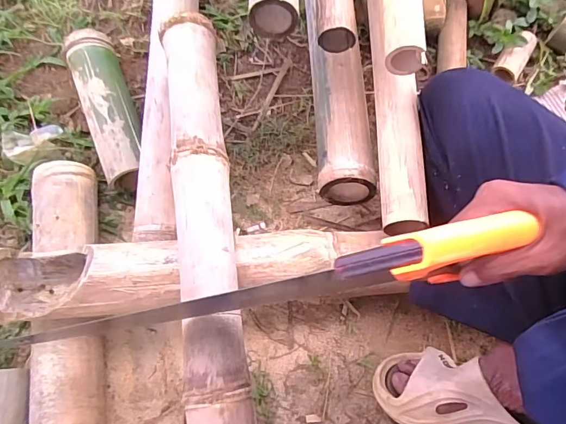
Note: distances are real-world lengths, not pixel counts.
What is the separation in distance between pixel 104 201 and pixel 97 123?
0.126 metres

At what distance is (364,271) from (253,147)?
1.589 ft

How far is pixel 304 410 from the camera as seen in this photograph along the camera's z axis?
57.0 centimetres

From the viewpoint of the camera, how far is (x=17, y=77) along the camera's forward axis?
808 millimetres

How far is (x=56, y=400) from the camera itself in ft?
1.652

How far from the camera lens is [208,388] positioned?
404 millimetres

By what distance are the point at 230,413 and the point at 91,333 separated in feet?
1.004

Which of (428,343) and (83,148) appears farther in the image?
(83,148)

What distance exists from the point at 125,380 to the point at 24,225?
0.292 m

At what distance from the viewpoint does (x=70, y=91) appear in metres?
0.811

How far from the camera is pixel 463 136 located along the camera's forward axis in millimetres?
485

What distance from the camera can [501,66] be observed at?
756 mm

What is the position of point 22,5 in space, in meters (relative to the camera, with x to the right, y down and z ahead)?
(-0.496, -0.394, 0.851)

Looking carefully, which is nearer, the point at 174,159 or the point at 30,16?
the point at 174,159

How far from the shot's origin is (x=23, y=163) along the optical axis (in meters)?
0.710

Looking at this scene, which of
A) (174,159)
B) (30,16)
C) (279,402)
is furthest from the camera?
(30,16)

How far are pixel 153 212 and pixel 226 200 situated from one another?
0.511ft

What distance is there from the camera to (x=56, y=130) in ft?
2.445

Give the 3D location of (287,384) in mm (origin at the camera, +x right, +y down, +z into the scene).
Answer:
(7, 242, 584)

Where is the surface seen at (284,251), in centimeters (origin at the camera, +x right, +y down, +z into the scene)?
(0.2, 5.0, 53.6)

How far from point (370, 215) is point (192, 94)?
33.5cm

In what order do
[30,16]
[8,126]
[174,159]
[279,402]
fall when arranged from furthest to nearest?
1. [30,16]
2. [8,126]
3. [279,402]
4. [174,159]

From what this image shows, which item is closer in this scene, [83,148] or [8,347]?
[8,347]
